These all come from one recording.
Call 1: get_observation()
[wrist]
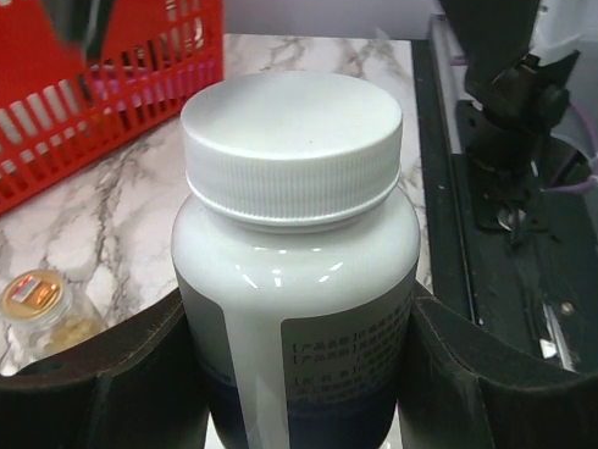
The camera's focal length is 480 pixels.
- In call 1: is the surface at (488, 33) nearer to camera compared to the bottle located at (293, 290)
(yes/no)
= No.
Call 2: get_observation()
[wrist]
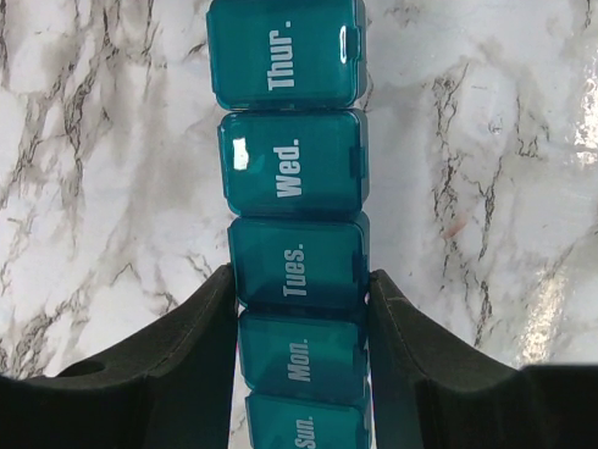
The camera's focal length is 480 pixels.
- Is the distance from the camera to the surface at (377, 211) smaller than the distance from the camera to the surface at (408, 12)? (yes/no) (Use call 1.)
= Yes.
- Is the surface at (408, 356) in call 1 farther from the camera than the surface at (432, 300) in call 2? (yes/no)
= No.
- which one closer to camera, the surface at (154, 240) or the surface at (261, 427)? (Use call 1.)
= surface at (261, 427)
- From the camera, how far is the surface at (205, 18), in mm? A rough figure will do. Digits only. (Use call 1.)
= 519
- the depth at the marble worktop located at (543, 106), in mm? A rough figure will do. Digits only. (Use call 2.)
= 207
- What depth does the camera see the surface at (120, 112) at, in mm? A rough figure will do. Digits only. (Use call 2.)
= 266
